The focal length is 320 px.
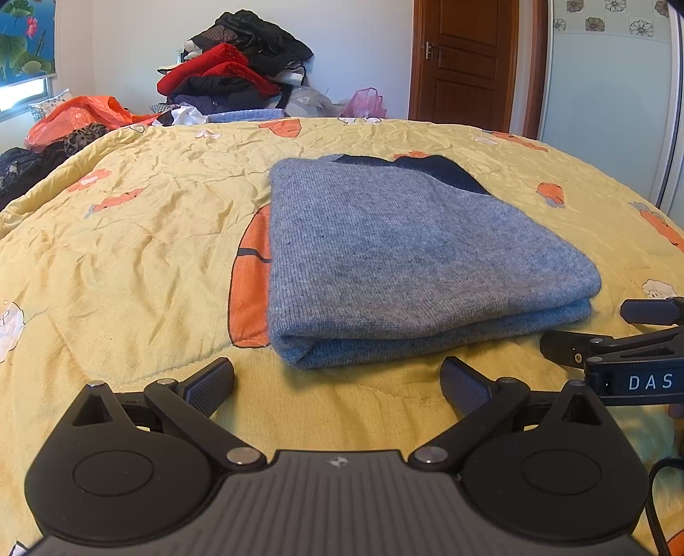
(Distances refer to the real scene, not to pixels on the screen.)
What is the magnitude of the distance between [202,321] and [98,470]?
0.13 m

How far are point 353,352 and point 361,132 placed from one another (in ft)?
1.74

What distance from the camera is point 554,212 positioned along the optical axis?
12.09 inches

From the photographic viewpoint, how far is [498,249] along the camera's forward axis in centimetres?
19.1

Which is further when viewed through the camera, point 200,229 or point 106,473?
point 200,229

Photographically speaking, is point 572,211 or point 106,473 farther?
point 572,211

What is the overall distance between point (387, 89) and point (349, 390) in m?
2.47

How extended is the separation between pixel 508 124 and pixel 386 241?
108.94 inches

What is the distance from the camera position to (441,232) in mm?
193

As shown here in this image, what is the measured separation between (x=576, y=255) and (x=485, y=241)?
0.07m

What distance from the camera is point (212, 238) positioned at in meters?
0.24

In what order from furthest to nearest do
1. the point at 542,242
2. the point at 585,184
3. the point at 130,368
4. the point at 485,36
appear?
the point at 485,36 → the point at 585,184 → the point at 542,242 → the point at 130,368

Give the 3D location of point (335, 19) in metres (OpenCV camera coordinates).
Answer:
(-0.019, -1.886, 1.704)

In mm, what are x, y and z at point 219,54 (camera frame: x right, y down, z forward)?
(-618, -1193, 1264)

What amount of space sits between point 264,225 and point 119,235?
142 mm

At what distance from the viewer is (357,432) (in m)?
0.12

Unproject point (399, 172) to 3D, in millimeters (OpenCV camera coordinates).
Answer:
(51, -94, 253)

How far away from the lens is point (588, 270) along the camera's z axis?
16.0 cm

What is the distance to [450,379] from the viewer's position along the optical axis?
0.405ft

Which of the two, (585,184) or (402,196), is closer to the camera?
(402,196)

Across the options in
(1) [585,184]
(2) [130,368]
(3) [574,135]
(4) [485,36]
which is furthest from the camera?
(4) [485,36]

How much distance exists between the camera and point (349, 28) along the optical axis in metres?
1.75

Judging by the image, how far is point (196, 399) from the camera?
0.10m
